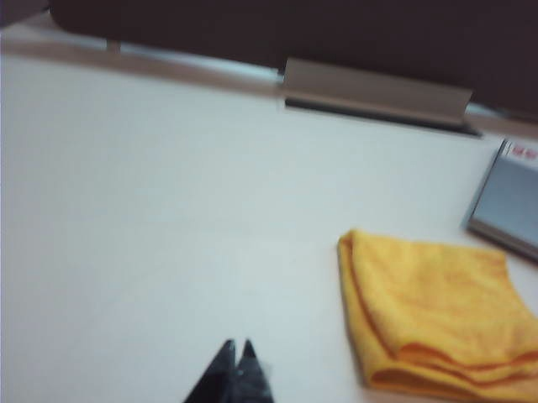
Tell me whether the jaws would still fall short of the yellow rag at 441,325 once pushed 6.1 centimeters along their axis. yes
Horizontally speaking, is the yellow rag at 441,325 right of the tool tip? yes
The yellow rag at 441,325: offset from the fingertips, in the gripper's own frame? 13.4 centimeters to the right, 14.5 centimeters down, 14.8 centimeters forward
